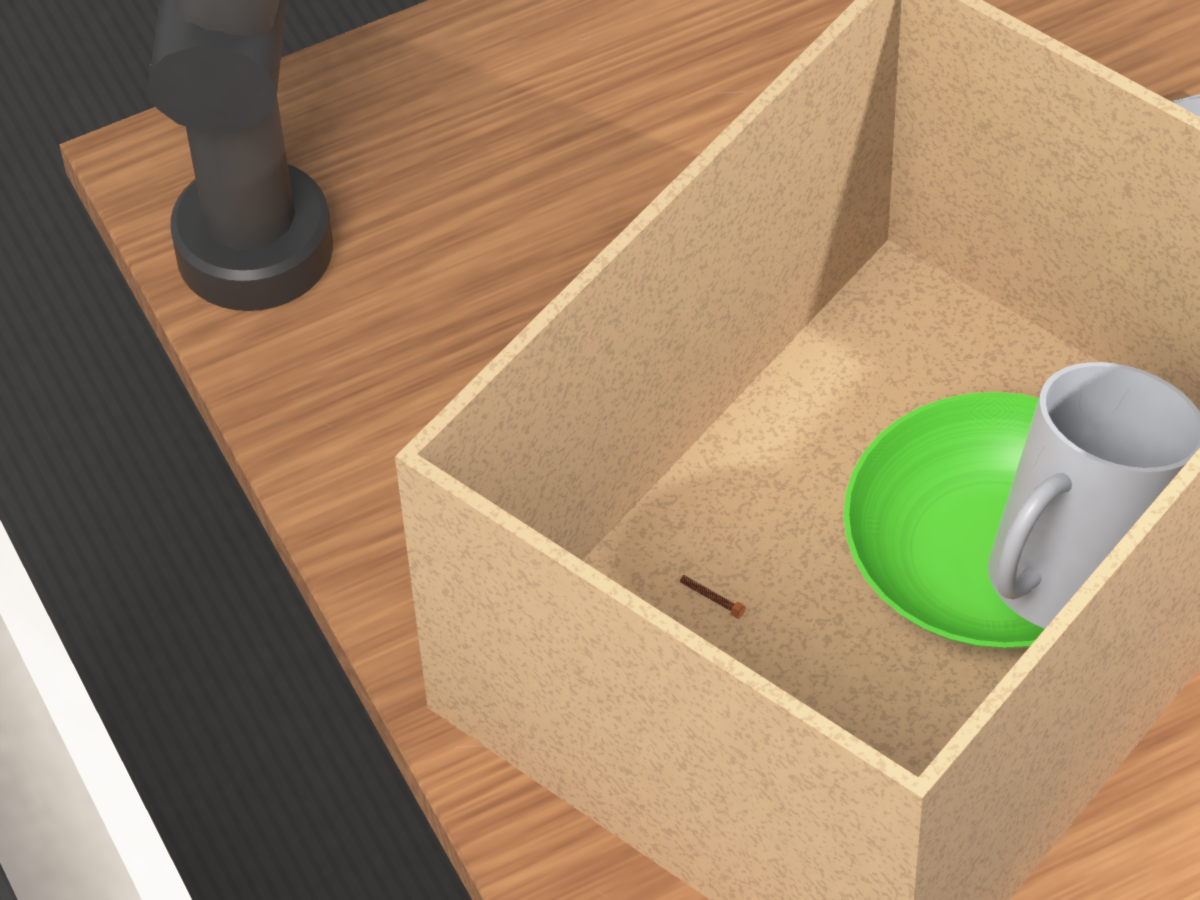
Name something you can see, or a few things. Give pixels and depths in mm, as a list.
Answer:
- mug [1082, 489]: 1720 mm

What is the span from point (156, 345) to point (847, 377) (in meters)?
1.073

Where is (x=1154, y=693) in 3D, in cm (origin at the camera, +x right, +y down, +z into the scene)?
(27.7, 12.2, 178.2)

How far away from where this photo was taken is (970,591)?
185.6 centimetres

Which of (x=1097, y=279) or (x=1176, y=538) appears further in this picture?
(x=1097, y=279)

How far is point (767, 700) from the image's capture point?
5.159 ft

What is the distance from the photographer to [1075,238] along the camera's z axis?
1.885 metres

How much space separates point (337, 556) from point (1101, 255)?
434 mm

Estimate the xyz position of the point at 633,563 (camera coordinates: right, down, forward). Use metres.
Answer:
(0.018, 0.060, 1.877)

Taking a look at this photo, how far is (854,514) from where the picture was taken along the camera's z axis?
6.083ft

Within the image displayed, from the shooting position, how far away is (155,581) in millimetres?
2760

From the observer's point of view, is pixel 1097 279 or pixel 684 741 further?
pixel 1097 279

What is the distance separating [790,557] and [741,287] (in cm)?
14.5

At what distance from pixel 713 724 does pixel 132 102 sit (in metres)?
1.556

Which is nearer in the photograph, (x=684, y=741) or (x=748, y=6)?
(x=684, y=741)

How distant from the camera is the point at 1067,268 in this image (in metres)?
1.908

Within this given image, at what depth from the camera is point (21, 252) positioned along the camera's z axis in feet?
9.705

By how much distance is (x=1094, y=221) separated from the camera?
6.114ft
